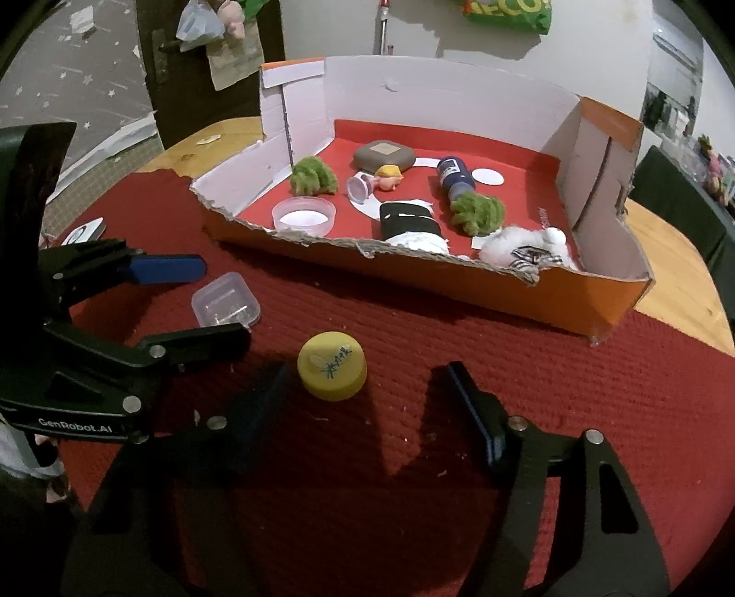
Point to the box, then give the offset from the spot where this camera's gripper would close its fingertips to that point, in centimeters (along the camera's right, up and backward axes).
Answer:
(460, 276), offset (3.7, 4.6, 2.0)

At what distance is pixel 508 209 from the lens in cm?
20.1

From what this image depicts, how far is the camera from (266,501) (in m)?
0.089

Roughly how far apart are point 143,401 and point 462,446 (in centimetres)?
12.1

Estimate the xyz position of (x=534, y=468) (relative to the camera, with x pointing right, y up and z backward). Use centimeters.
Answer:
(4.3, -4.3, -5.3)

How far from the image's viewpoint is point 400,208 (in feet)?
0.513

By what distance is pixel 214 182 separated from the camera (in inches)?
6.53

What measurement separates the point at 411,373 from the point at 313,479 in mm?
63

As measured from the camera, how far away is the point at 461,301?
0.473 feet

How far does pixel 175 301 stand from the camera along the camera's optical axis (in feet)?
0.512

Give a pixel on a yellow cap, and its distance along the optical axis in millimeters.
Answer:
(332, 365), 114 millimeters

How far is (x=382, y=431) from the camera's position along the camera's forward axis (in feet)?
0.352

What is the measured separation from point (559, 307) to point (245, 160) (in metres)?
0.229

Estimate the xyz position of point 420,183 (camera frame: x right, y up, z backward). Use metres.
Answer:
(0.047, 0.100, -0.225)

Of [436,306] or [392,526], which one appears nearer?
[392,526]

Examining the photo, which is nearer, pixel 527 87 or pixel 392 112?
pixel 527 87

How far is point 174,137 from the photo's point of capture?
855mm

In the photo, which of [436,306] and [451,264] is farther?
[436,306]

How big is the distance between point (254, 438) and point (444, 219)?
179 mm
